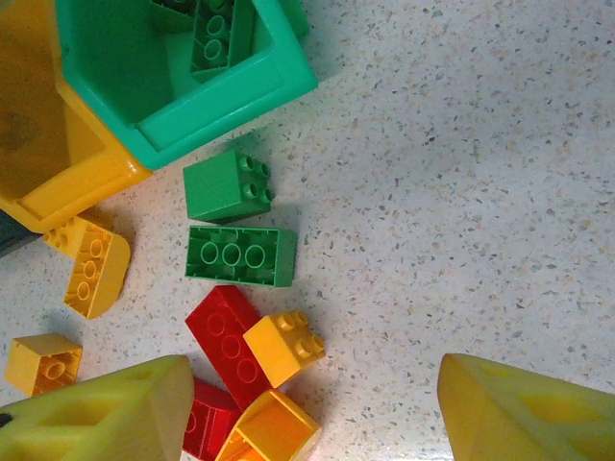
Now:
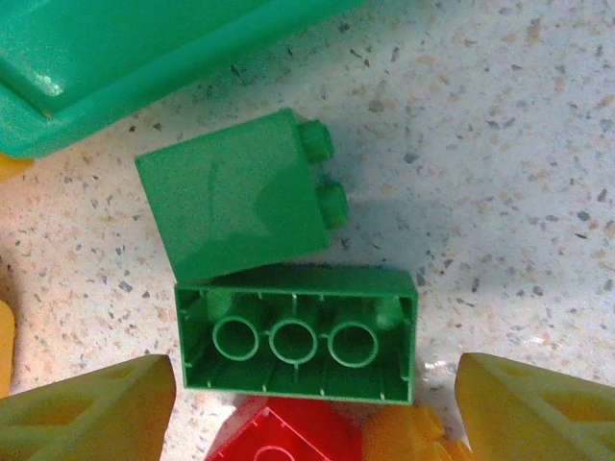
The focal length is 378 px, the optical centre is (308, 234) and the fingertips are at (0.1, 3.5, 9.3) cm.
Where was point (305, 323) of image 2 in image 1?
[237, 245]
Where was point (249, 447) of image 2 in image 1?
[206, 312]
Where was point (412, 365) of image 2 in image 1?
[277, 266]
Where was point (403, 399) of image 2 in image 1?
[271, 283]
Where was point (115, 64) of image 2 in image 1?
[184, 132]
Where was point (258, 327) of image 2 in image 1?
[219, 247]
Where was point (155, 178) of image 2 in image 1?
[187, 176]
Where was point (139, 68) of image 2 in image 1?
[192, 134]
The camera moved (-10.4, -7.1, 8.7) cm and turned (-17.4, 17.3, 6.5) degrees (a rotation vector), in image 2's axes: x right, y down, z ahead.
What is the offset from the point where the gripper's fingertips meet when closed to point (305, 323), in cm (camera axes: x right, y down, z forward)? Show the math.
Same point in image 1: (237, 245)
Lens distortion: small
Without the rotation = (237, 245) rotated by (17.4, -17.3, -6.5) degrees = (96, 138)
Shift in x = 96 - 305 = -209 px
Pixels from centre = 96 - 308 = -212 px
Depth = (focal length * move right - pixels from centre * move ahead) / shift = (378 * (-10.4) - (-212) * 8.7) / (-209) = (-3931.2 - (-1844.4)) / (-209) = -2086.8 / (-209) = 10.0 cm
Right of the camera = (x - centre x) * depth / focal length = (305 - 308) * 10.0 / 378 = -0.1 cm
Down from the camera = (y - centre y) * depth / focal length = (323 - 234) * 10.0 / 378 = 2.4 cm
From the fingertips = (right, down, depth) - fingertips = (-0.1, 2.4, 10.0) - (0.1, 3.5, 9.3) = (-0.2, -1.1, 0.7) cm
Would closing now pinch that exact spot? maybe
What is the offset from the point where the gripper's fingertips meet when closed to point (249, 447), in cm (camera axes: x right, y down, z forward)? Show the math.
Same point in image 1: (206, 312)
Lens distortion: small
Without the rotation = (206, 312) rotated by (17.4, -17.3, -6.5) degrees = (76, 217)
Shift in y = 217 - 447 = -230 px
Pixels from centre = 217 - 234 = -17 px
Depth = (focal length * move down - pixels from centre * move ahead) / shift = (378 * (-7.1) - (-17) * 8.7) / (-230) = (-2683.8 - (-147.9)) / (-230) = -2535.9 / (-230) = 11.0 cm
Right of the camera = (x - centre x) * depth / focal length = (249 - 308) * 11.0 / 378 = -1.7 cm
Down from the camera = (y - centre y) * depth / focal length = (447 - 234) * 11.0 / 378 = 6.2 cm
From the fingertips = (right, down, depth) - fingertips = (-1.7, 6.2, 11.0) - (0.1, 3.5, 9.3) = (-1.8, 2.7, 1.7) cm
Would closing now pinch that exact spot? no
